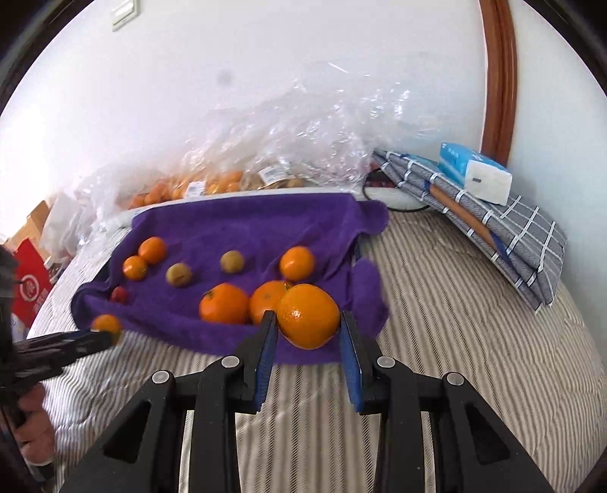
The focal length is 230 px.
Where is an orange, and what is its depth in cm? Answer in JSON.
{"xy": [306, 312], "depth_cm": 10.7}
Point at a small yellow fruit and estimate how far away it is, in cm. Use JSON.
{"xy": [232, 261], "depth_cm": 23.5}
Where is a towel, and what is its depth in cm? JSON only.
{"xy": [262, 228], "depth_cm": 29.7}
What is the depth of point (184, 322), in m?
0.161
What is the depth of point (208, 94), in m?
0.358
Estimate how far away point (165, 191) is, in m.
0.423
